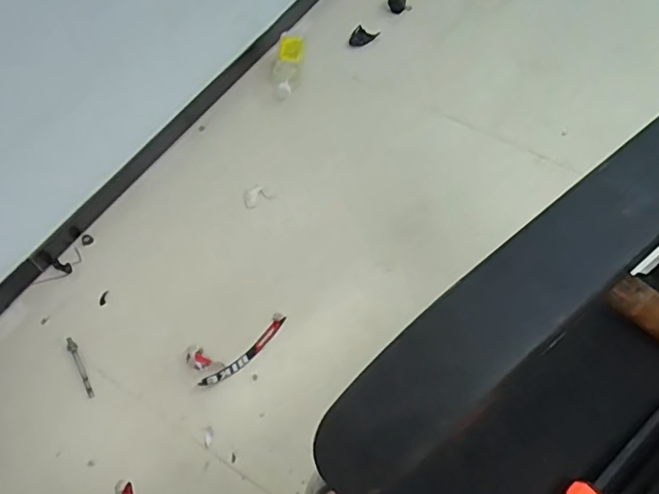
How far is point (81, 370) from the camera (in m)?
0.904
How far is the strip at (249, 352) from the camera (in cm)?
91.3
